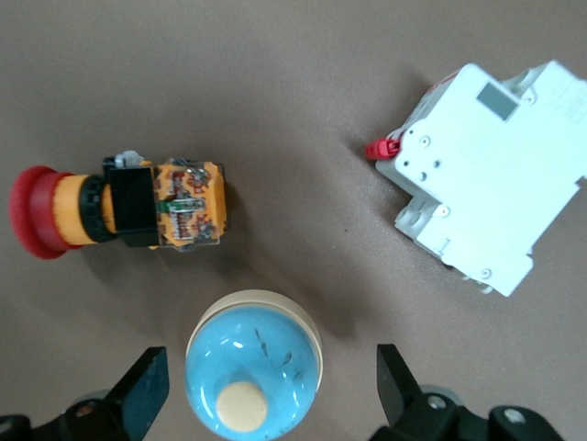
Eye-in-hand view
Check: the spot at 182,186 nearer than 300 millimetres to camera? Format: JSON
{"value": true}
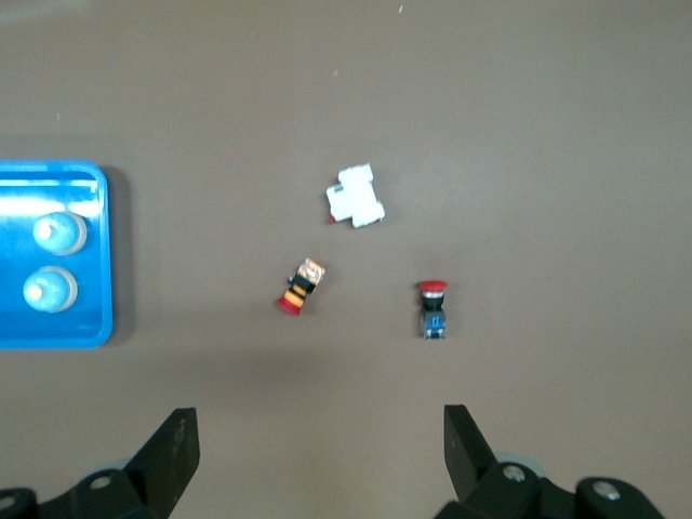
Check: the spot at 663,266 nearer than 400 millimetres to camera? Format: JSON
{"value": false}
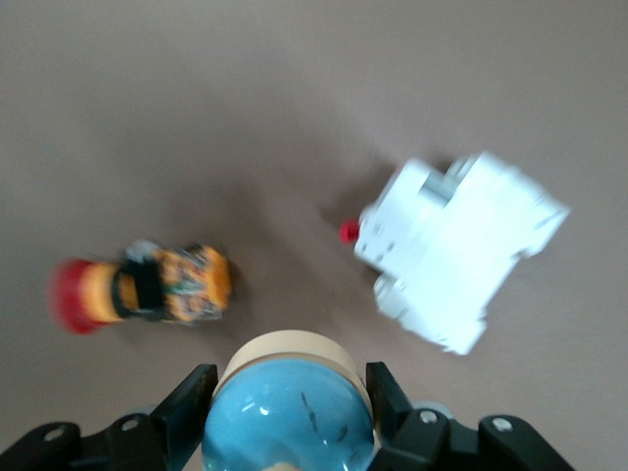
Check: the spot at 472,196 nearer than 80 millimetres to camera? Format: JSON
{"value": false}
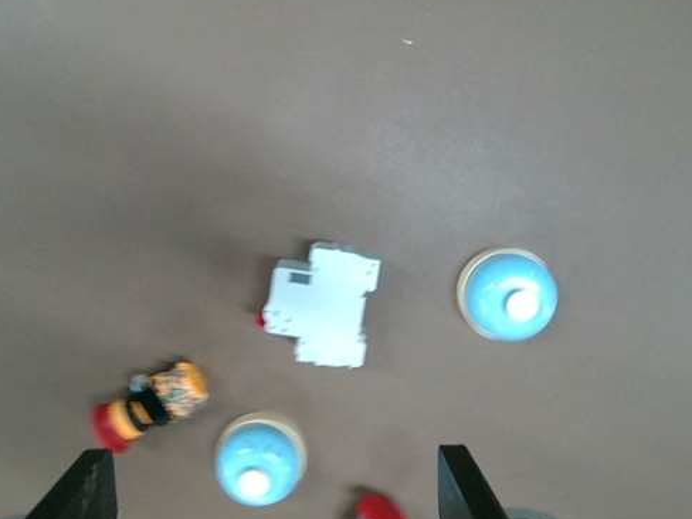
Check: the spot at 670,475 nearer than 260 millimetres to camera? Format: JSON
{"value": false}
